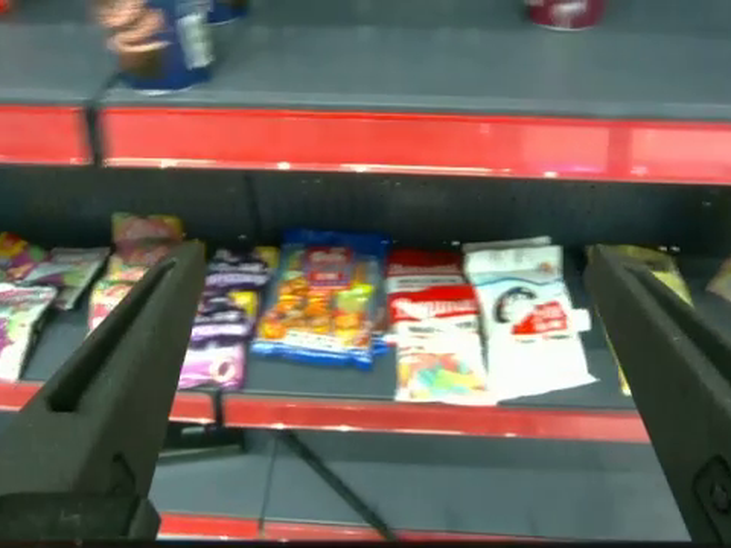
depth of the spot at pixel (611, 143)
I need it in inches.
Depth: 13.3in.
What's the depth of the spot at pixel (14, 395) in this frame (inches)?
26.5in or so.
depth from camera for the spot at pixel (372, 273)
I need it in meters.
Its depth is about 0.747m.
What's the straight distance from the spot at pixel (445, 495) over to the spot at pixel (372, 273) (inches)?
Best guess: 19.2in.
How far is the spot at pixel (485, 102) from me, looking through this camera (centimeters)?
It's 34.0cm away.
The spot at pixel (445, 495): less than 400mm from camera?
No.
